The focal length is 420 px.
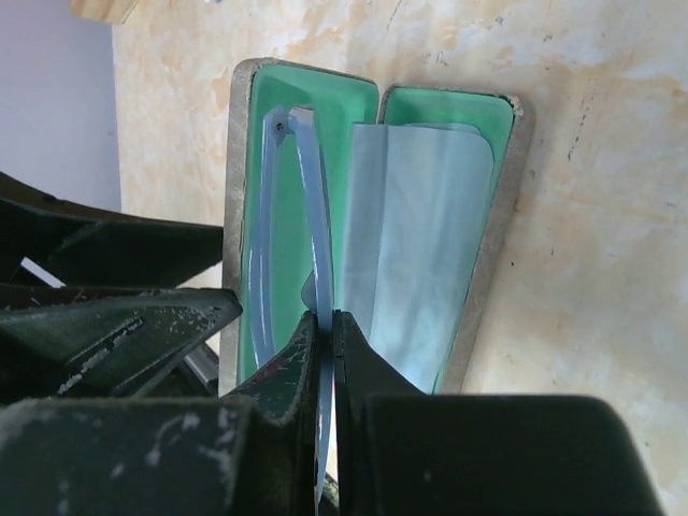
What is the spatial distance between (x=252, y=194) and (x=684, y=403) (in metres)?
0.161

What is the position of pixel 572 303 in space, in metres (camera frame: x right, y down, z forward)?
(0.084, 0.015, 0.153)

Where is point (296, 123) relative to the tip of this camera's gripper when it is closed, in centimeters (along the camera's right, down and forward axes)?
(-1.1, -6.2, -2.2)

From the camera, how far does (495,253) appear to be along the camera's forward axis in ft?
0.573

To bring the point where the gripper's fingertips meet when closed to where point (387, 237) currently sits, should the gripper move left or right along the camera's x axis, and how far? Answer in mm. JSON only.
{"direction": "right", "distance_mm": 26}

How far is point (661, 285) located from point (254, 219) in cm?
14.0

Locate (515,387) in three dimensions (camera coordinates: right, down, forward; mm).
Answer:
(72, 53, 176)

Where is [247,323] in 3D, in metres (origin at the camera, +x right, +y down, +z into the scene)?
(-0.040, 0.026, 0.177)

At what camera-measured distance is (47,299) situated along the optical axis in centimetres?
14.1

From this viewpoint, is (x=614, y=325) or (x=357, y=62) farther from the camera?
(x=357, y=62)

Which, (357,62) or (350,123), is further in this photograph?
(357,62)

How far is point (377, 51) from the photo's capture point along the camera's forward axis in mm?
208

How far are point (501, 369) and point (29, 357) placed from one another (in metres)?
0.182

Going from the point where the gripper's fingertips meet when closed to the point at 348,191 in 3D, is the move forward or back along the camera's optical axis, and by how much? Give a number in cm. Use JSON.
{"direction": "forward", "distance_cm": 4.4}

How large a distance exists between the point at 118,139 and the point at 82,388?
20.46 inches

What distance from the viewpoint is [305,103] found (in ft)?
0.542

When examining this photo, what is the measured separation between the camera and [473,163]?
176 mm

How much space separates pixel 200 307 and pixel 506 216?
125mm

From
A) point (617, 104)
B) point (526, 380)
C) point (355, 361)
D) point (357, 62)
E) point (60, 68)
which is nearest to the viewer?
point (355, 361)

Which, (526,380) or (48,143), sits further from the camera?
(48,143)

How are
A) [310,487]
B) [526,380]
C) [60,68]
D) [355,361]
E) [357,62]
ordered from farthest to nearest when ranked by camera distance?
[60,68]
[357,62]
[526,380]
[355,361]
[310,487]

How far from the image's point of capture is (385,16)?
20.1 centimetres

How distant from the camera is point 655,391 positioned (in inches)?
5.40

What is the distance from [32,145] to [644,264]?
2.254ft

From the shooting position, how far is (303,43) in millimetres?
250

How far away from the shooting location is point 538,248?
0.161 m

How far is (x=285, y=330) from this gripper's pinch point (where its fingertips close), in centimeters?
3.0
